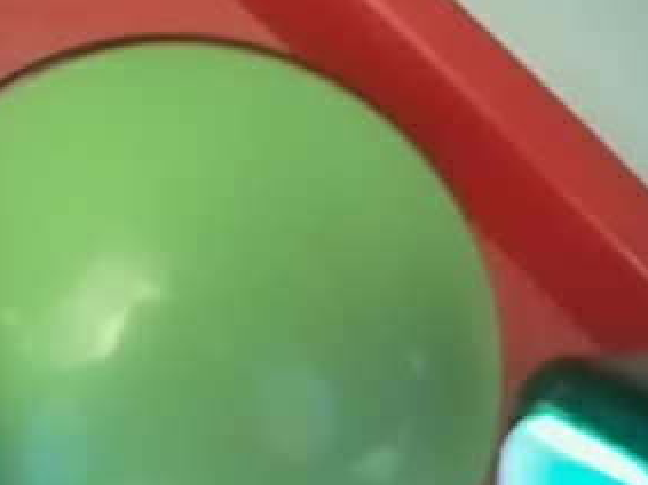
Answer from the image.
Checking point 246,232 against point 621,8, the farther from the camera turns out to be point 621,8.
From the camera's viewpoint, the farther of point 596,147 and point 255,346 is point 596,147.
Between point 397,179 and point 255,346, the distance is 0.024 meters.
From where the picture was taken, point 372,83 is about 0.114 meters away.
